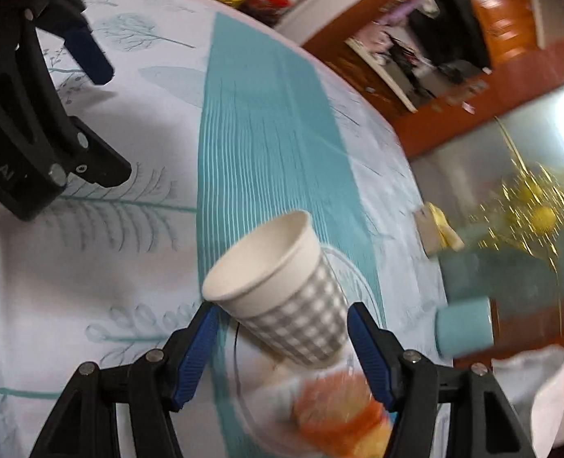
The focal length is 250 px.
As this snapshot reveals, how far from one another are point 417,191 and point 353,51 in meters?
0.980

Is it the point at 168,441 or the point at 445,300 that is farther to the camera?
the point at 445,300

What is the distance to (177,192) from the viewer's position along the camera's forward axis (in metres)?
0.156

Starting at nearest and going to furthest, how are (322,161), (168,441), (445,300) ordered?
(168,441) < (322,161) < (445,300)

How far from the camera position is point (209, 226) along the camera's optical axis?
0.540ft

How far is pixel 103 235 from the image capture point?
4.51 inches

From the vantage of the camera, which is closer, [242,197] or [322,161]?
[242,197]

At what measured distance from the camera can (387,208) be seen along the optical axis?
38.7 centimetres

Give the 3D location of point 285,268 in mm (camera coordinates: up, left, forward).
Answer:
(-17, -2, 104)

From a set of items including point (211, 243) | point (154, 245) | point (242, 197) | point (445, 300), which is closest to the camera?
point (154, 245)

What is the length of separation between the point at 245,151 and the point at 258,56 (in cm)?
19.9

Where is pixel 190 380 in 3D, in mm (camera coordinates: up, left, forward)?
(-55, 33, 74)

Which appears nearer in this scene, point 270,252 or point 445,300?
point 270,252

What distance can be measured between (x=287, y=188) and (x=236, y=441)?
8.43 inches

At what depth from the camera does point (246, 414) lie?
13.0 centimetres

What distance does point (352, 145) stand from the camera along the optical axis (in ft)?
1.243

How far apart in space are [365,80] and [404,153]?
36.95 inches

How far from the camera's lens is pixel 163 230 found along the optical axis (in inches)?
5.57

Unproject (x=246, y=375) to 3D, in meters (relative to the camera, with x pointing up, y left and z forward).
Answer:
(-0.095, 0.023, 0.142)

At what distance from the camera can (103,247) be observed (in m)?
0.113

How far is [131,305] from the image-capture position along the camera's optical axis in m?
0.113

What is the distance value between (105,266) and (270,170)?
6.30 inches

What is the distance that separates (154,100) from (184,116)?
0.100 feet
